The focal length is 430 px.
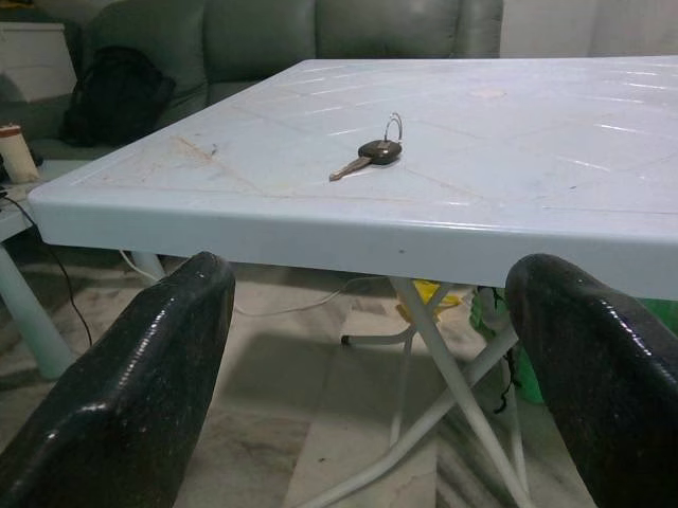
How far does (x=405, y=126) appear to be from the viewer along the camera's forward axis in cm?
46.2

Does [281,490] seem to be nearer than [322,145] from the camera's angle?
No

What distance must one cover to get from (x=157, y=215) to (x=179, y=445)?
0.281m

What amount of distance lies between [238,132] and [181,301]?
438mm

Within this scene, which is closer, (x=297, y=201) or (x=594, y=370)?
(x=594, y=370)

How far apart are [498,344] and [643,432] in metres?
0.543

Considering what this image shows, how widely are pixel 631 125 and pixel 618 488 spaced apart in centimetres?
45.5

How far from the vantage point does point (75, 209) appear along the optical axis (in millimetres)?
344

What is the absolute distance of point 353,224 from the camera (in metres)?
0.284

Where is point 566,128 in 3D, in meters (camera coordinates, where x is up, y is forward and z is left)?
(0.115, 0.424, -0.226)

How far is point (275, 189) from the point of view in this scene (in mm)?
329

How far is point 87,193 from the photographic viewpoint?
13.79 inches

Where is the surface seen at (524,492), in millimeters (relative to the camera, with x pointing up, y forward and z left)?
(-389, 675, -296)

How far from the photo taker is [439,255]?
0.902 feet

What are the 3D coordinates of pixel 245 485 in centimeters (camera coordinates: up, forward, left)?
(-49.5, 89.0, 18.9)

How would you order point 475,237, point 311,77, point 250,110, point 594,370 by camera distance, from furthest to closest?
1. point 311,77
2. point 250,110
3. point 475,237
4. point 594,370

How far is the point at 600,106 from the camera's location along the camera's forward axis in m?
0.494

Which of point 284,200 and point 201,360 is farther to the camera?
point 284,200

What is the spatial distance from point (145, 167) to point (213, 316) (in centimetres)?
35.4

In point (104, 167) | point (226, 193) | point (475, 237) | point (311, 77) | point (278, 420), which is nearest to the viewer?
point (475, 237)

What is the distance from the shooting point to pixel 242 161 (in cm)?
39.6

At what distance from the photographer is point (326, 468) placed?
2.974ft

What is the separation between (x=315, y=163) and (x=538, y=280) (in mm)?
304
